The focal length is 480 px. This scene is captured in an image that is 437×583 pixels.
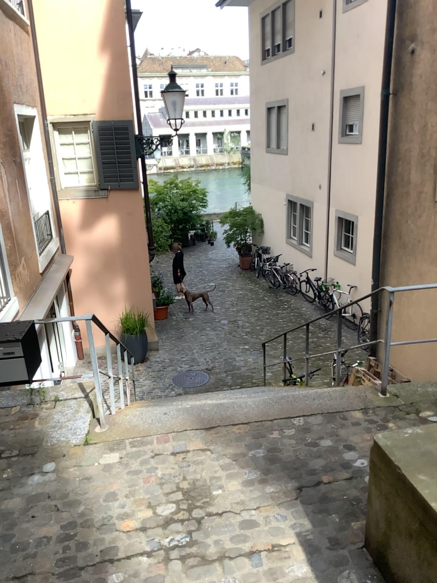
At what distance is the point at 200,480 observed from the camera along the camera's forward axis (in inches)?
118

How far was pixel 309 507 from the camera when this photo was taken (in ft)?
8.94

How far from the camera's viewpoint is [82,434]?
351 centimetres

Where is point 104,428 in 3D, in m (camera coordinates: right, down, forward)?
(-0.84, 1.06, 3.58)

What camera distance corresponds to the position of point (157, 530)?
2.62 m

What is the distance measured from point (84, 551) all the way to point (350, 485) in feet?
5.06

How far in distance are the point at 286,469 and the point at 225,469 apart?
39cm

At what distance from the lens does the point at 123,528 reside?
265cm

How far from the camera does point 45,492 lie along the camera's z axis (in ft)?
9.69

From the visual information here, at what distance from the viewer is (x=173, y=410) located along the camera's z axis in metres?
3.79

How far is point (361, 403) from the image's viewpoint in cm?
374

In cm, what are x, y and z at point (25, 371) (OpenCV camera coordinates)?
(-123, 55, 308)

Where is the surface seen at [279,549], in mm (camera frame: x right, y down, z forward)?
(320, 1352, 2473)

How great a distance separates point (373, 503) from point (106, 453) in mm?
1804

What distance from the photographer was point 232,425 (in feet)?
11.7
